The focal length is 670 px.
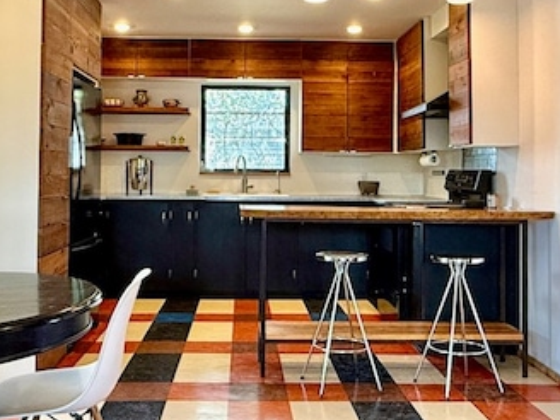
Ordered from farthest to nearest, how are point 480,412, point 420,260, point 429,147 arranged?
point 429,147 → point 420,260 → point 480,412

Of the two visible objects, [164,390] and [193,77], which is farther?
[193,77]

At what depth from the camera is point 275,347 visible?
4.42 metres

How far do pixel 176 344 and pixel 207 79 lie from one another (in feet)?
9.10

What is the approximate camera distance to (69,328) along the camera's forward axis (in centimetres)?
183

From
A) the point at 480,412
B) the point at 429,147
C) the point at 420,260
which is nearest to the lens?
the point at 480,412

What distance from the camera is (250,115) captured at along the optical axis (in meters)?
6.58

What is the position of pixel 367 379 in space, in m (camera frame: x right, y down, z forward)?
(0.48, 0.92, 3.76)

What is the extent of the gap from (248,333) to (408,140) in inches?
89.6

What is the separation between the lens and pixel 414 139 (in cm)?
570

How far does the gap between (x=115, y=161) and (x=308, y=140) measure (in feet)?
6.17

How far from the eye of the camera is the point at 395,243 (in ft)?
17.2

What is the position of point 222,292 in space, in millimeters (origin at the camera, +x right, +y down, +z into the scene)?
(-507, 723, 6034)

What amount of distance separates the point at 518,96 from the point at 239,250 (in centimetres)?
280

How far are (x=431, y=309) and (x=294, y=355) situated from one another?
88cm

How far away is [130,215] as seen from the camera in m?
5.89

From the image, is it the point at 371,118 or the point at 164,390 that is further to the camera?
the point at 371,118

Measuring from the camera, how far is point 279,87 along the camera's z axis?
657 cm

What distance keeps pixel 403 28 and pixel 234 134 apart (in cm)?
191

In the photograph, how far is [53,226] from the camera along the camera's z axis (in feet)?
12.8

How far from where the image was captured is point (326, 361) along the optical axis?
354 cm

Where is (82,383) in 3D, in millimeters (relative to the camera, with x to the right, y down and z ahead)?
(-631, 550, 2194)
